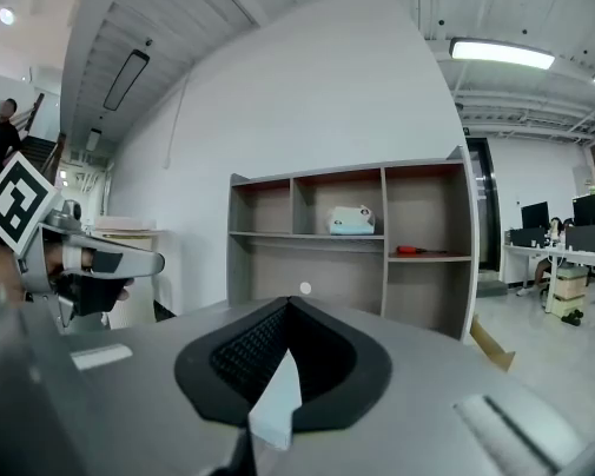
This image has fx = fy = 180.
estimated 3D distance, the point at 242,160 to the point at 391,114 = 29.8 inches.
estimated 3D distance, the point at 290,164 to the point at 171,276 = 48.4 inches.
estimated 3D distance, the point at 216,103 to the point at 176,116 = 26.4 inches.
the point at 391,114-the point at 171,276 closer to camera = The point at 391,114.
the point at 453,252 depth (from camera) = 18.9 inches.
